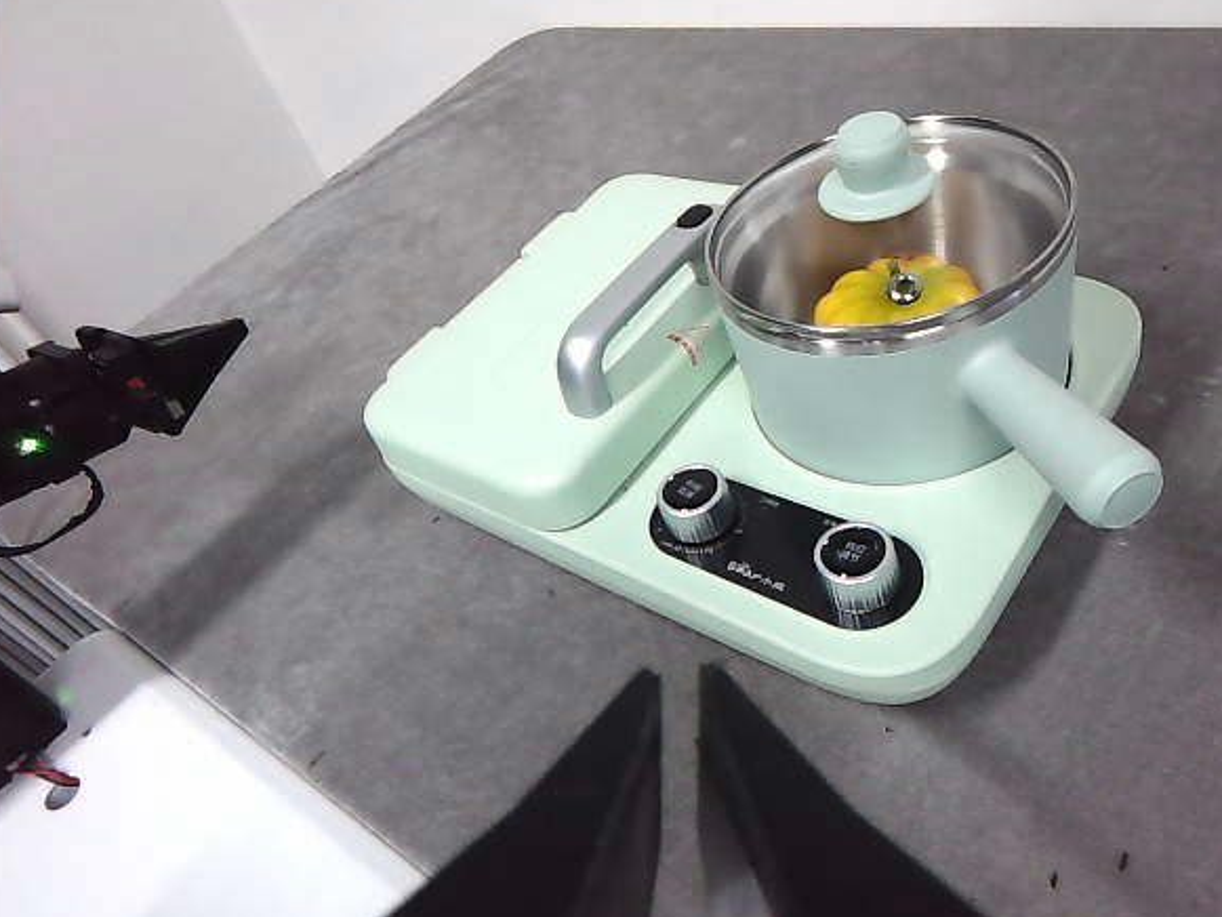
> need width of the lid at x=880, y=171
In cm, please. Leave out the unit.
10.0
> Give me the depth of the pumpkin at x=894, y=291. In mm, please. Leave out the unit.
414
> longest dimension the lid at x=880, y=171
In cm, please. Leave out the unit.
15.6
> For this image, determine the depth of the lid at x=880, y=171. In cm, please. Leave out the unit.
38.7
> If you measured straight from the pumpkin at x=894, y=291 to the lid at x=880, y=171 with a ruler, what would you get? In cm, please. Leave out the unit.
5.3
